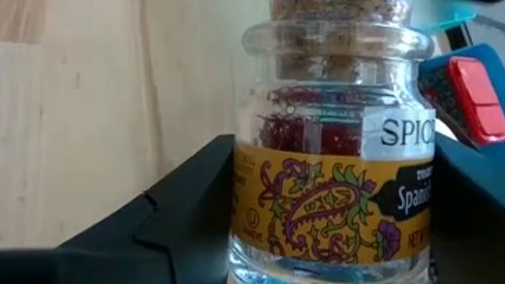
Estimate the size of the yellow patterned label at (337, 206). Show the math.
Actual size ≈ 3.7 cm
Edge pixels: (233, 199), (429, 214)
Size in the image = sqrt((429 - 233)^2 + (214 - 199)^2) = 197 px
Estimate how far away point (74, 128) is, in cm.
23.0
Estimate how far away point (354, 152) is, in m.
0.077
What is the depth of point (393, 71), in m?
0.082
